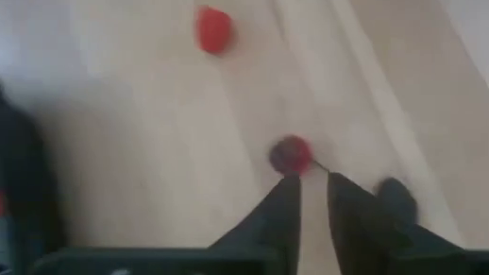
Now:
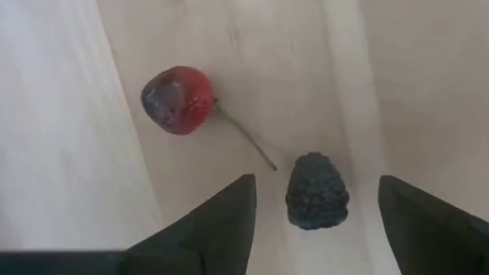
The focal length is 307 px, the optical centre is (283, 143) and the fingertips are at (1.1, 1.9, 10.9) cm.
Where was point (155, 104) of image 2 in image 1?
[277, 157]
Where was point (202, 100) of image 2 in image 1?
[303, 153]
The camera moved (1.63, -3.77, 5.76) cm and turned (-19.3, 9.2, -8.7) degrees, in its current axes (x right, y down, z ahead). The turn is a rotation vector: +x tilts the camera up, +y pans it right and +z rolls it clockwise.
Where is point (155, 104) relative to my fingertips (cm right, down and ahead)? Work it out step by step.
Same point in image 1: (277, 157)
Lens distortion: small
With the camera's turn undone = (277, 157) rotated by (19.3, -9.2, 8.7) degrees = (231, 45)
Parallax in x = 231 - 155 = 76 px
Pixels from centre = 231 - 283 = -52 px
Depth = (focal length * move right - pixels from centre * move ahead) / parallax = (307 * 1.63 - (-52) * 5.76) / 76 = (500.41 - (-299.52)) / 76 = 799.93 / 76 = 10.5 cm
Right of the camera = (x - centre x) * depth / focal length = (155 - 283) * 10.5 / 307 = -4.4 cm
Down from the camera = (y - centre y) * depth / focal length = (104 - 143) * 10.5 / 307 = -1.3 cm
From the fingertips = (right, down, depth) - fingertips = (-4.4, -1.3, 10.5) - (1.1, 1.9, 10.9) = (-5.5, -3.2, -0.4) cm
If I closed now, would that point be between the fingertips? no
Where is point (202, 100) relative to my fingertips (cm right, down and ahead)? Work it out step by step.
Same point in image 1: (303, 153)
Lens distortion: small
With the camera's turn undone = (303, 153) rotated by (19.3, -9.2, 8.7) degrees = (259, 46)
Parallax in x = 259 - 202 = 57 px
Pixels from centre = 259 - 283 = -24 px
Depth = (focal length * move right - pixels from centre * move ahead) / parallax = (307 * 1.63 - (-24) * 5.76) / 57 = (500.41 - (-138.24)) / 57 = 638.65 / 57 = 11.2 cm
Right of the camera = (x - centre x) * depth / focal length = (202 - 283) * 11.2 / 307 = -3.0 cm
Down from the camera = (y - centre y) * depth / focal length = (100 - 143) * 11.2 / 307 = -1.6 cm
From the fingertips = (right, down, depth) - fingertips = (-3.0, -1.6, 11.2) - (1.1, 1.9, 10.9) = (-4.1, -3.5, 0.3) cm
If I closed now, would that point be between the fingertips? no
